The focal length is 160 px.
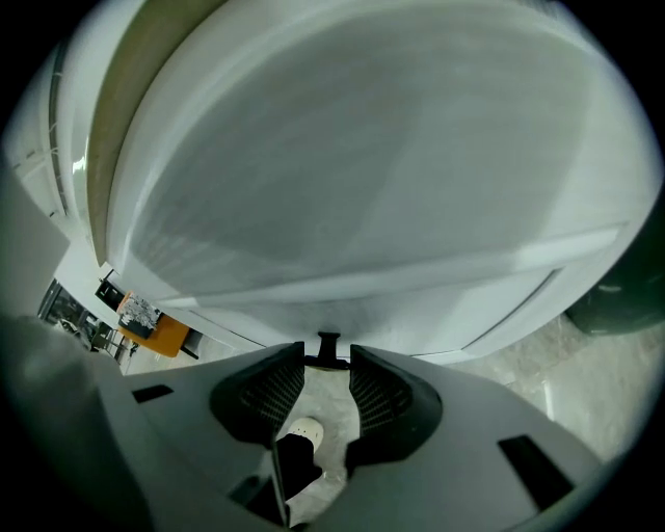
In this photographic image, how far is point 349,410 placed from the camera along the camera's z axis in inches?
16.57

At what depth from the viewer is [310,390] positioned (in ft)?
1.640

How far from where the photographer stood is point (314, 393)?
0.489 metres

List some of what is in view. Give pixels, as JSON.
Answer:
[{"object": "small black drawer handle", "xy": [327, 344]}]
